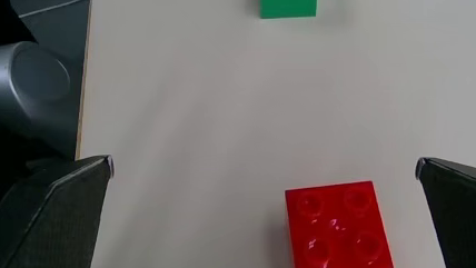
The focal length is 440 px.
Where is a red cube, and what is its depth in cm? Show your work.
Location: (337, 235)
Endpoints: (292, 245), (384, 235)
Span in the image = √((384 − 292)² + (245 − 235)²) = 93 px
True span ≈ 3.0 cm
Depth = focal length × true span / span in the image = 440 × 3.0 / 93 = 14.2 cm
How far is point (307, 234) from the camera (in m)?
0.144
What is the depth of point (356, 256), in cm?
13.9
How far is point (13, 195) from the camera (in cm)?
7.1
